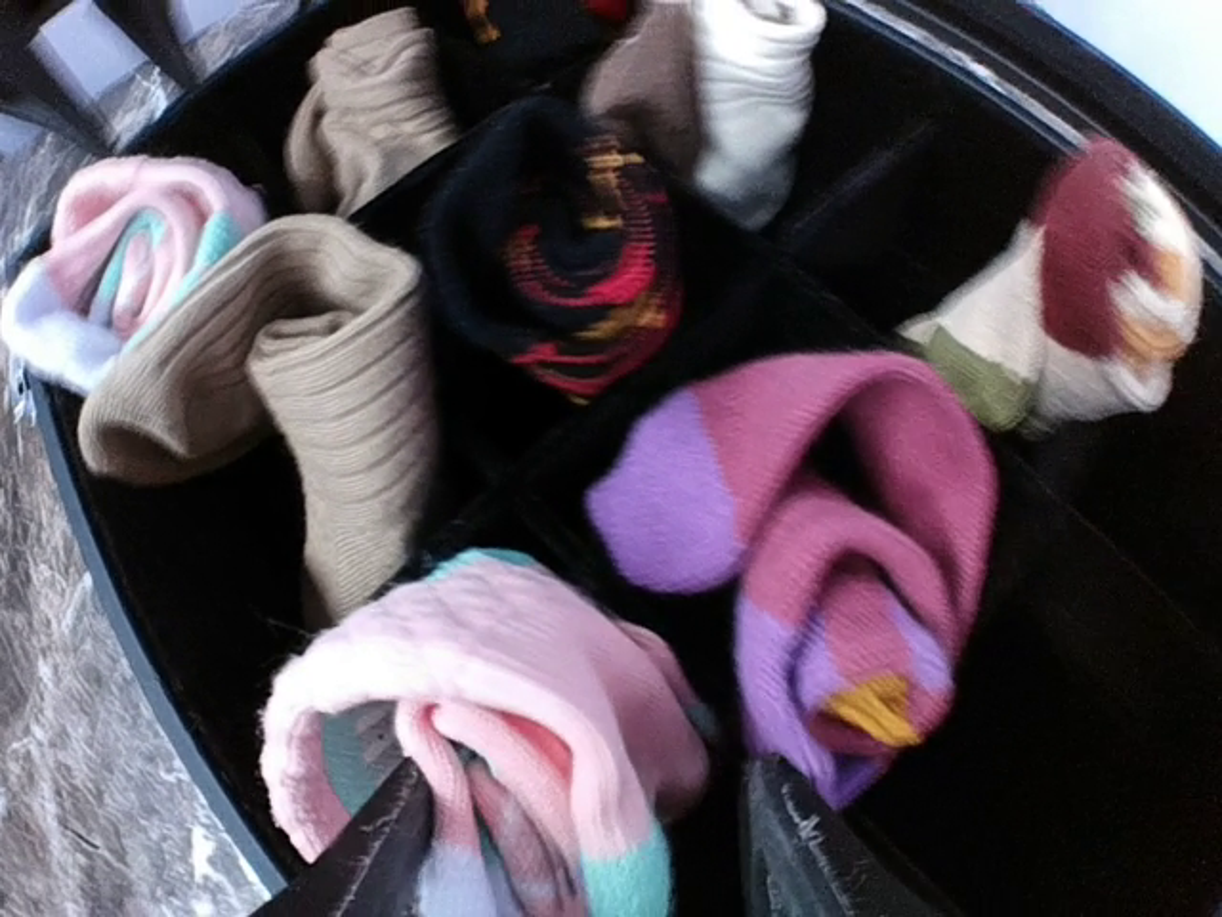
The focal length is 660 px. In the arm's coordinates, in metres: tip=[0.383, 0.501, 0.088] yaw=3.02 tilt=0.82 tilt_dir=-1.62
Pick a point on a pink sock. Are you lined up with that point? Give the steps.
Pink sock: at (503, 736)
Going straight down, the gripper lands at: (595, 792)
Offset right in the picture ≈ -0.009 m
Offset up in the picture ≈ 0.010 m
Picture right, in the arm's axes = (cos(yaw), sin(yaw)) = (cos(3.02), sin(3.02)) = (-0.993, 0.121)
Picture up, in the arm's axes = (-sin(yaw), cos(yaw)) = (-0.121, -0.993)
Move = offset right × picture right + offset up × picture up = -0.009 × (-0.993, 0.121) + 0.010 × (-0.121, -0.993) = (0.008, -0.011) m
Goal = tip + move = (0.383, 0.501) + (0.008, -0.011) = (0.391, 0.490) m
Distance to move = √(0.008² + (-0.011)²) = 0.014 m
Lined up (within 0.02 m)? 0.014 < 0.02, so yes
